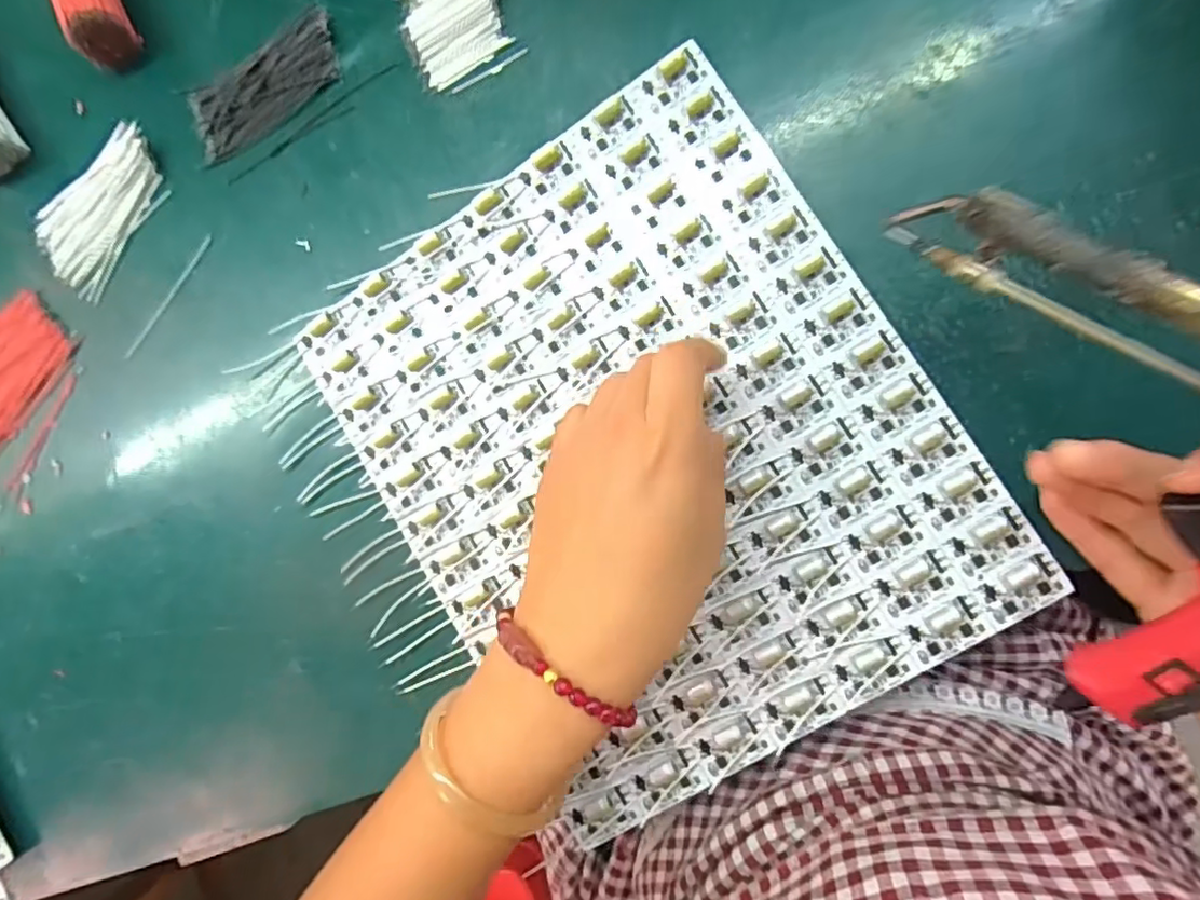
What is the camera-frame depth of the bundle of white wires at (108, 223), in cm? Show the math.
Edges: (153, 155), (53, 273)
True span across the view: about 8.5 cm
Span in the image = sqrt((153 - 53)^2 + (273 - 155)^2) = 155 px
Focal length: about 660 px
Depth = focal length * true span / span in the image = 660 * 8.5 / 155 = 36.2 cm
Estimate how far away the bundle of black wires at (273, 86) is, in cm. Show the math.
Edges: (198, 134), (333, 38)
True span across the view: about 8.6 cm
Span in the image = sqrt((333 - 198)^2 + (134 - 38)^2) = 166 px
Depth = focal length * true span / span in the image = 660 * 8.6 / 166 = 34.2 cm
